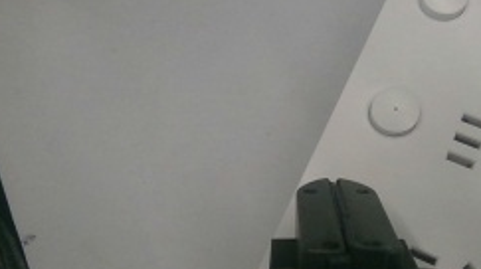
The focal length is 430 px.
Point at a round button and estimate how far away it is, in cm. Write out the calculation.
Position in the image: (394, 111)
Endpoints: (369, 111), (420, 111)
Span in the image = 420 − 369 = 51 px
Actual span ≈ 1.5 cm
Distance = focal length × actual span ÷ span in the image = 430 × 1.5 ÷ 51 = 12.6 cm
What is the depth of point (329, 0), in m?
0.18
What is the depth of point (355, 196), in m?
0.09
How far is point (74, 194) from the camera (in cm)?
16.0
